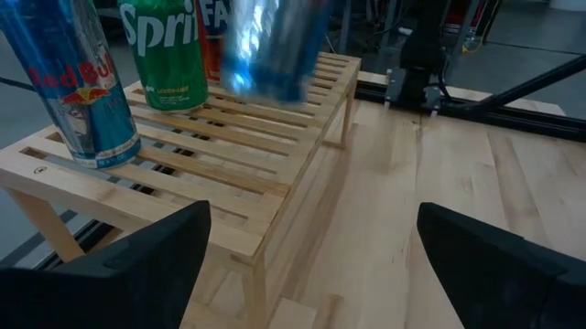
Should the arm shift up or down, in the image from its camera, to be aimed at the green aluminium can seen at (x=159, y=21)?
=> Should be up.
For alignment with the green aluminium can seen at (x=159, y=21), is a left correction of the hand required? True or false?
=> true
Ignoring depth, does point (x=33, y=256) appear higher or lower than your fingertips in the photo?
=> In the photo, point (x=33, y=256) appears lower than the fingertips.
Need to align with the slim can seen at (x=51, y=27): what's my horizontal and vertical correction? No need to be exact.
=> That's 15 centimeters left and 7 centimeters up.
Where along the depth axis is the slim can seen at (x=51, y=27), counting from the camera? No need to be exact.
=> Looks like 17 centimeters.
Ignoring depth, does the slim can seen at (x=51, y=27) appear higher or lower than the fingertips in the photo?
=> The slim can seen at (x=51, y=27) is higher in the photo.
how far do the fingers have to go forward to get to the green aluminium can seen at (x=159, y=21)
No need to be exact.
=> 18 centimeters or so.
